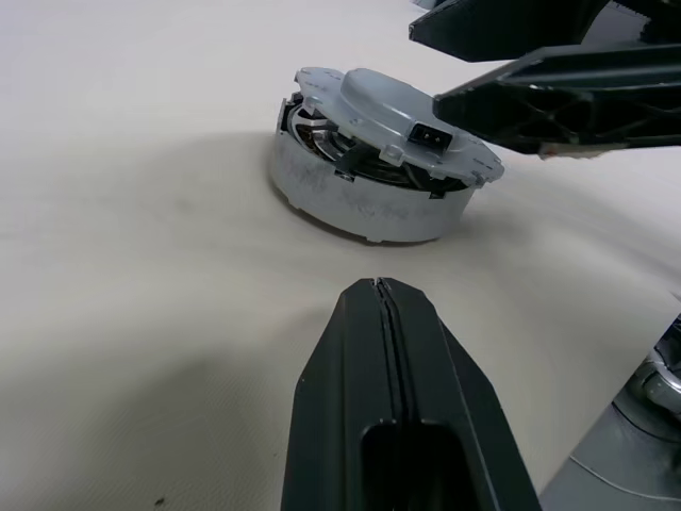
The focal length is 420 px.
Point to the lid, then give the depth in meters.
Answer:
(411, 113), 0.154 meters

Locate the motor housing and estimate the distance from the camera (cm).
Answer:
(351, 193), 15.6 cm

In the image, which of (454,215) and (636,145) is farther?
(454,215)

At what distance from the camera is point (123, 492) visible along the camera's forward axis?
8.3 centimetres

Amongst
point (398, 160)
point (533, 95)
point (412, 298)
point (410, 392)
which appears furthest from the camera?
point (398, 160)

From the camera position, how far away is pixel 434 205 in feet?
0.536

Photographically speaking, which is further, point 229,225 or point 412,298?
point 229,225

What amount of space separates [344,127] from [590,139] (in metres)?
0.078

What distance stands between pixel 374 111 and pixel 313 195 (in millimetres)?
39

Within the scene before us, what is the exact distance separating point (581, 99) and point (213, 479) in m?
0.124

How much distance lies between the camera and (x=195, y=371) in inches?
4.12

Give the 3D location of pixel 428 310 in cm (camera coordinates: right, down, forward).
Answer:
(1.6, 1.0, 7.8)

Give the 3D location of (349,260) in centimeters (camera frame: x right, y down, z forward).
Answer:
(0.3, 0.1, 15.8)

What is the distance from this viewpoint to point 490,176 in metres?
0.163

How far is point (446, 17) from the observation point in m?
0.158

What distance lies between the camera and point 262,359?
0.112 metres

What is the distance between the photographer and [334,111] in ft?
0.512

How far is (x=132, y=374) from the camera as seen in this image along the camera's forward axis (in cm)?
10.0

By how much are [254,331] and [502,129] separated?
3.55 inches
